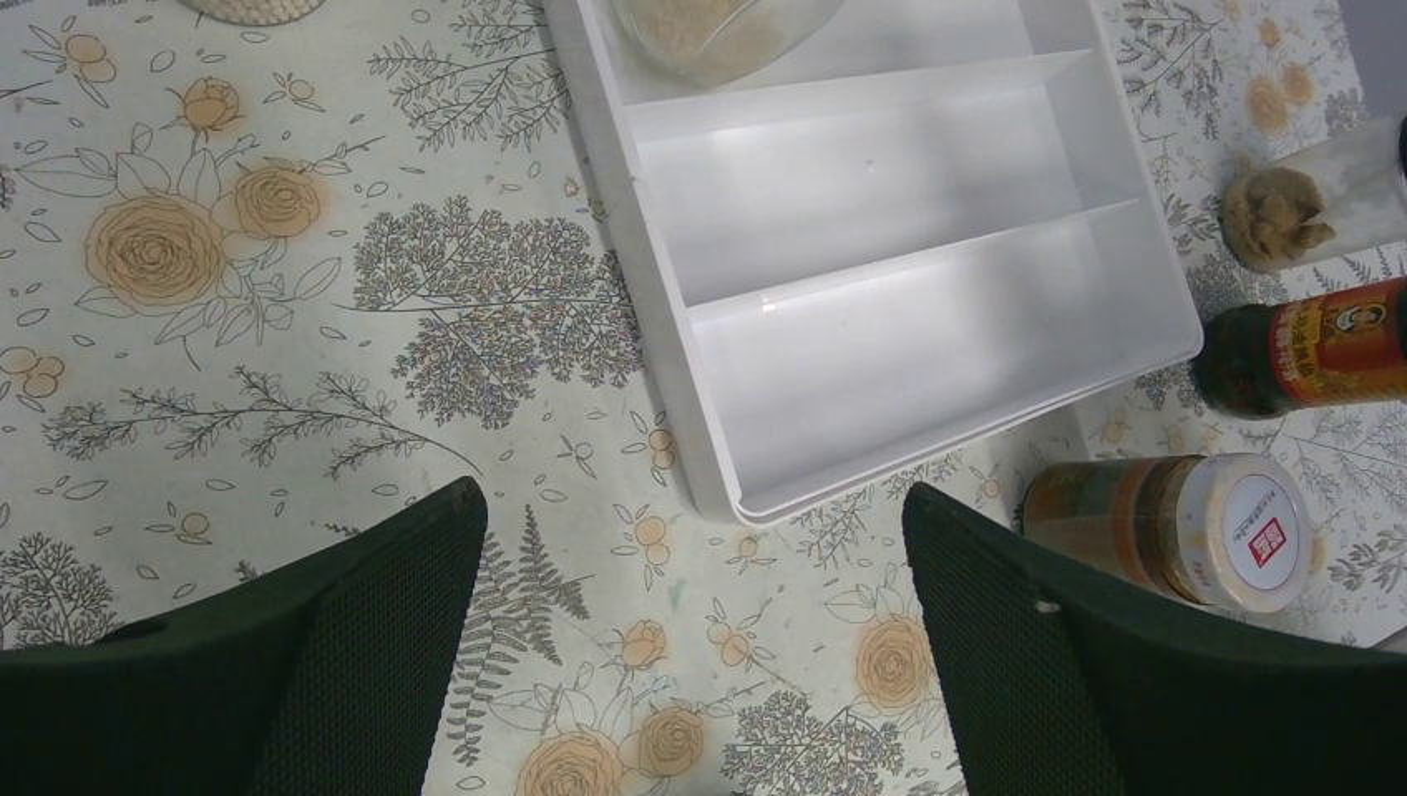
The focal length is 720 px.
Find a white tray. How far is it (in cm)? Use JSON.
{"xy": [891, 239], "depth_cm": 34.1}
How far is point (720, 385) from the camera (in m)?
0.301
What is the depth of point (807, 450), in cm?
31.3
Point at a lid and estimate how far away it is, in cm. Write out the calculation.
Pixel: (1243, 514)
Opposite edges: (1244, 455), (1244, 609)
Size in the image = 609 - 455 = 154 px
Actual size: about 5.8 cm
Depth = focal length * actual size / size in the image = 720 * 5.8 / 154 = 27.1 cm
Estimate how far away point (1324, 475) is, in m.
0.437
